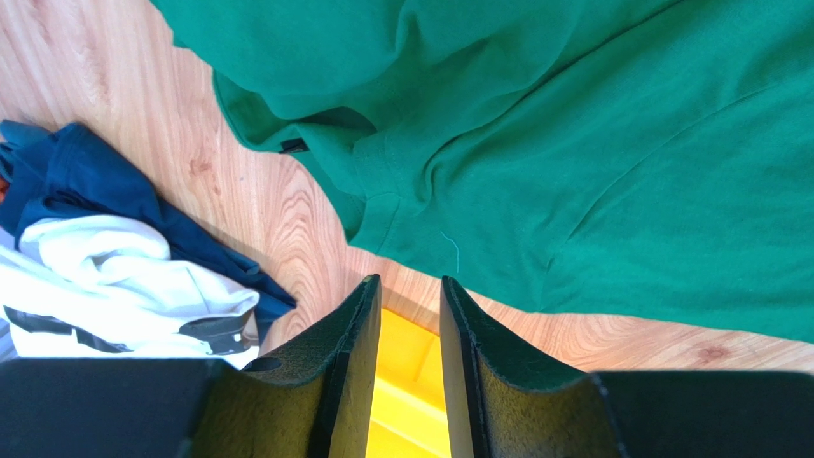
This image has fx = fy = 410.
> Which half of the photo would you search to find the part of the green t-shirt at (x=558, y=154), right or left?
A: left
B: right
B
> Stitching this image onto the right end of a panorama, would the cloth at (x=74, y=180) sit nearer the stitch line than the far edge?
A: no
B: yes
B
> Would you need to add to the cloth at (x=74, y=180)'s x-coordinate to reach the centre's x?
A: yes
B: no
A
